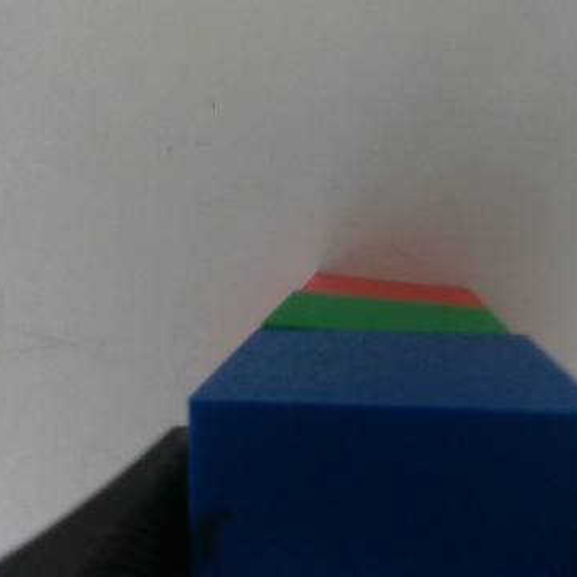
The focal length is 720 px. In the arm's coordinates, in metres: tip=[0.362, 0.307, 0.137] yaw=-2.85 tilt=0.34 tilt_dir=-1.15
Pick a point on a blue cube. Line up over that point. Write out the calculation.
Blue cube: at (401, 449)
Going straight down, the gripper lands at: (374, 487)
Error right in the image ≈ 0.003 m
Error up in the image ≈ 0.011 m
Image right, in the arm's axes = (cos(yaw), sin(yaw)) = (cos(-2.85), sin(-2.85)) = (-0.958, -0.287)
Image up, in the arm's axes = (-sin(yaw), cos(yaw)) = (0.287, -0.958)
Move = error right * image right + error up * image up = 0.003 * (-0.958, -0.287) + 0.011 * (0.287, -0.958) = (0.000, -0.011) m
Goal = tip + move = (0.362, 0.307) + (0.000, -0.011) = (0.362, 0.296) m
Distance to move = sqrt(0.000^2 + (-0.011)^2) = 0.011 m
Lined up before moving (within 0.02 m)? 0.011 < 0.02, so yes
